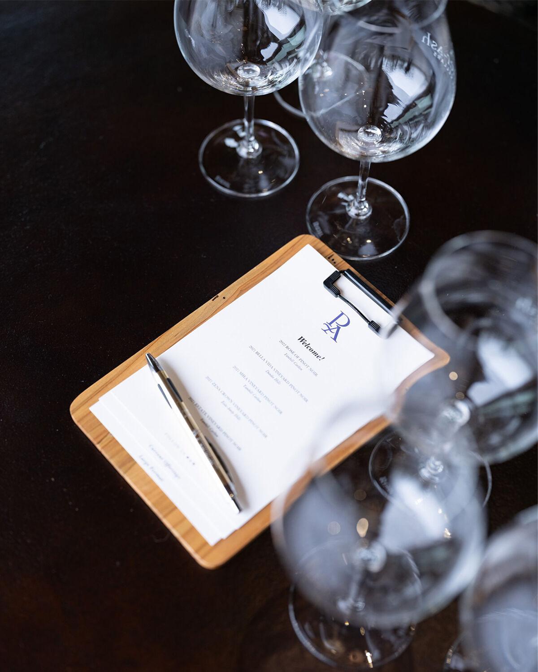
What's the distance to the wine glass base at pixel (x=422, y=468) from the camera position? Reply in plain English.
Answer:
It's roughly 0.702 m from the lens.
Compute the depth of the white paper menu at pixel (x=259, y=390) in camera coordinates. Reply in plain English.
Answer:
Roughly 0.732 m.
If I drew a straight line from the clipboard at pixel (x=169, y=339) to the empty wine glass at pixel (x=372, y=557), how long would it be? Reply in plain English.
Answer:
About 0.227 m.
